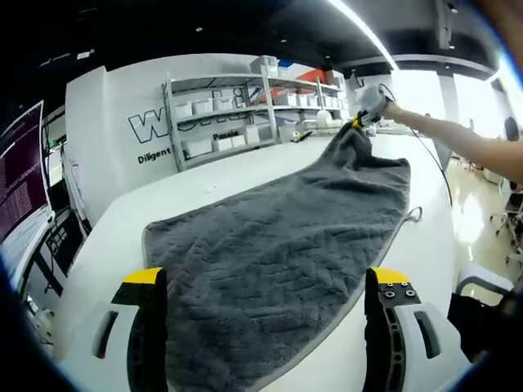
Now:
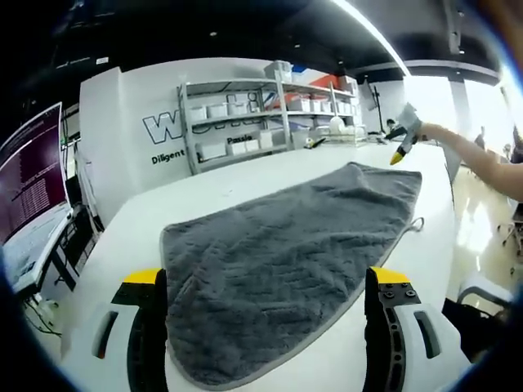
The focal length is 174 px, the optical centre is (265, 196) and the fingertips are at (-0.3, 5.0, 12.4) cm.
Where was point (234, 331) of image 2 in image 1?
[220, 342]
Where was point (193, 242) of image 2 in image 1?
[175, 242]
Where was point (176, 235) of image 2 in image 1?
[159, 234]
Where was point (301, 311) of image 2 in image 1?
[297, 317]
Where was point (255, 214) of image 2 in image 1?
[239, 209]
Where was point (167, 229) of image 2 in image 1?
[148, 228]
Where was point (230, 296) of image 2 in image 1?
[215, 302]
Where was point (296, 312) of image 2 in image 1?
[291, 318]
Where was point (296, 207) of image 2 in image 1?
[283, 200]
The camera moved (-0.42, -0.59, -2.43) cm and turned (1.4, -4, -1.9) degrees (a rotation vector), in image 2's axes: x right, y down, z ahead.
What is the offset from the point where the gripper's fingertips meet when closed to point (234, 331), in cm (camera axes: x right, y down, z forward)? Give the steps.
Match in image 1: (220, 342)
Lens distortion: too large to triangulate
Estimated depth ≈ 12.5 cm
Right of the camera ≈ -2.9 cm
Down from the camera ≈ 12.7 cm
Offset = (right, down, depth) - fingertips = (-2.9, 12.7, 12.5) - (-0.3, 5.0, 12.4) = (-2.6, 7.7, 0.1) cm
If I closed now, would that point be between the fingertips? no
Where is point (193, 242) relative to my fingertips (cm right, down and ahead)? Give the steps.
Match in image 1: (175, 242)
Lens distortion: too large to triangulate
Estimated depth ≈ 28.2 cm
Right of the camera ≈ -12.8 cm
Down from the camera ≈ 8.3 cm
Offset = (right, down, depth) - fingertips = (-12.8, 8.3, 28.2) - (-0.3, 5.0, 12.4) = (-12.5, 3.3, 15.8) cm
If I closed now, would that point be between the fingertips? no
